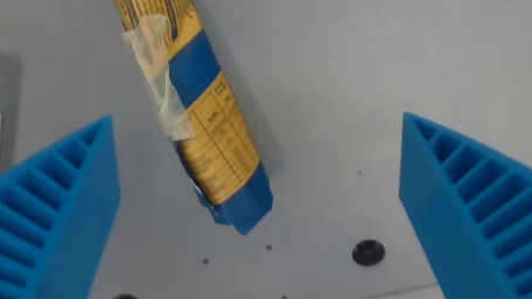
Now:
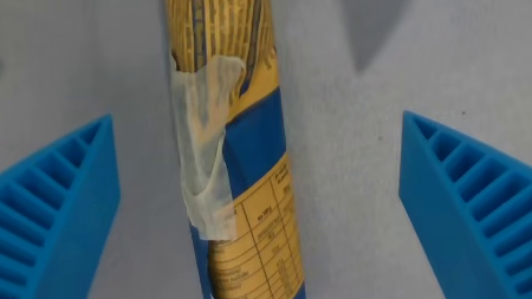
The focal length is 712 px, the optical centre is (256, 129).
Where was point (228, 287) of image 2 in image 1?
[200, 171]
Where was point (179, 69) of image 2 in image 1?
[125, 30]
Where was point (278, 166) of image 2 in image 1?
[215, 82]
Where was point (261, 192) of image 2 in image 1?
[206, 102]
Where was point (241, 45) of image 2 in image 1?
[159, 5]
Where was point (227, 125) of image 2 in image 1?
[169, 61]
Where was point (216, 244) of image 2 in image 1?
[183, 141]
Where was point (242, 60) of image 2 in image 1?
[164, 15]
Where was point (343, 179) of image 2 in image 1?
[271, 84]
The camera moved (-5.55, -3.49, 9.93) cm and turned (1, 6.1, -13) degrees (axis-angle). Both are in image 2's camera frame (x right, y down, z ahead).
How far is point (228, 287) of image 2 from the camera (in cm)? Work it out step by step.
In image 1: (200, 171)
Lens distortion: small
Without the rotation = (200, 171) rotated by (-1, -6.1, 13) degrees = (114, 162)
Parallax in y = 162 - 287 = -125 px
Pixels from centre = 162 - 129 = 33 px
Depth = (focal length * move down - pixels from centre * move ahead) / parallax = (712 * (-3.49) - 33 * 9.93) / (-125) = (-2484.88 - 327.69) / (-125) = -2812.57 / (-125) = 22.5 cm
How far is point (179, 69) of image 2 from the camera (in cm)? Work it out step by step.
In image 1: (125, 30)
Lens distortion: small
Without the rotation = (125, 30) rotated by (-1, -6.1, 13) degrees = (71, 4)
Parallax in x = 71 - 179 = -108 px
Pixels from centre = 71 - 256 = -185 px
Depth = (focal length * move right - pixels from centre * move ahead) / parallax = (712 * (-5.55) - (-185) * 9.93) / (-108) = (-3951.6 - (-1837.05)) / (-108) = -2114.55 / (-108) = 19.6 cm
